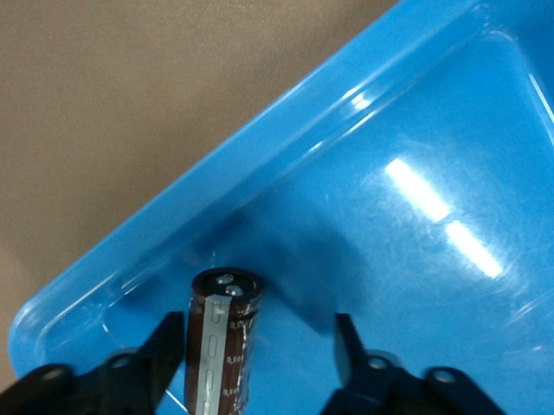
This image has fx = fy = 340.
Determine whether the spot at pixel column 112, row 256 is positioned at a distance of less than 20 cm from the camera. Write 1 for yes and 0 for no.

1

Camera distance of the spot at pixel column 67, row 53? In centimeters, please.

Roughly 13.1 cm from the viewpoint.

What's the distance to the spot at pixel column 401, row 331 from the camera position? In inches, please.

6.0 in from the camera.

